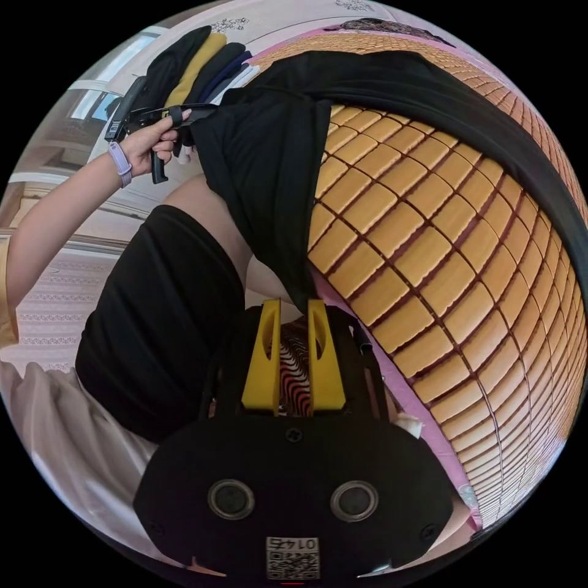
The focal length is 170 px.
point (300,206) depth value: 14.0 cm
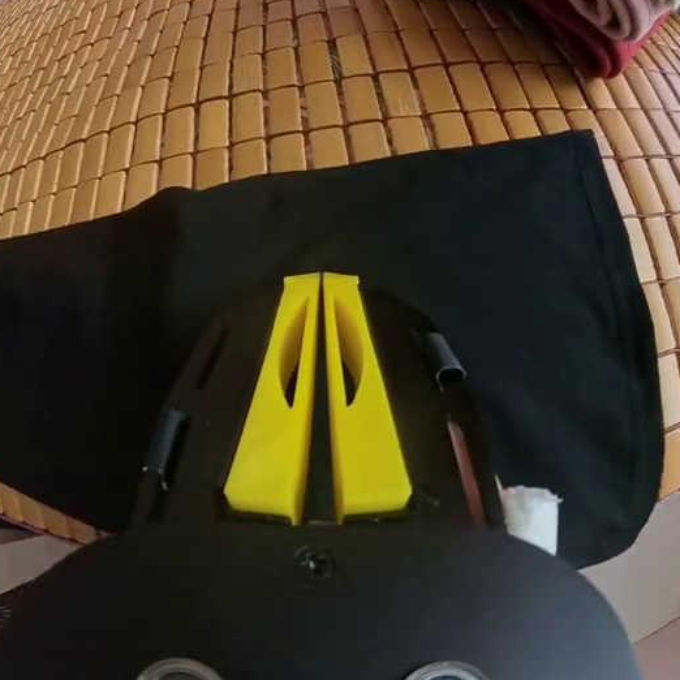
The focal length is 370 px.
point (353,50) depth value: 20.6 cm
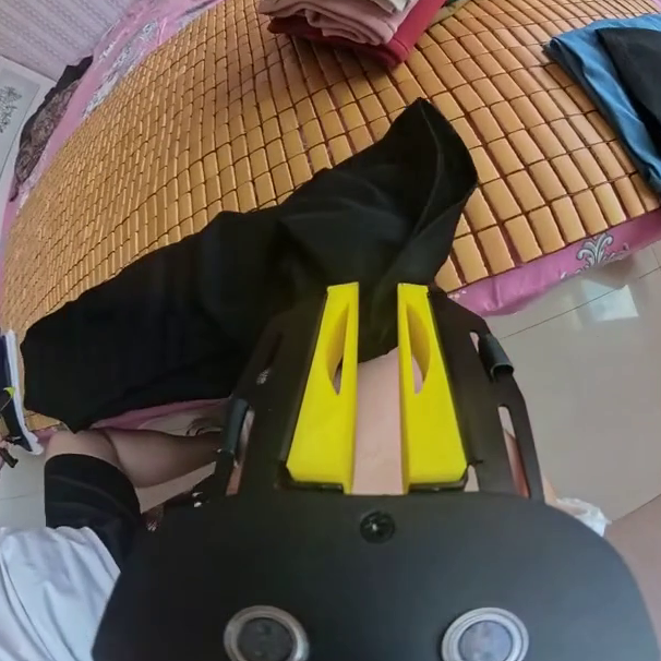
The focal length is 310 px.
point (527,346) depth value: 68.1 cm
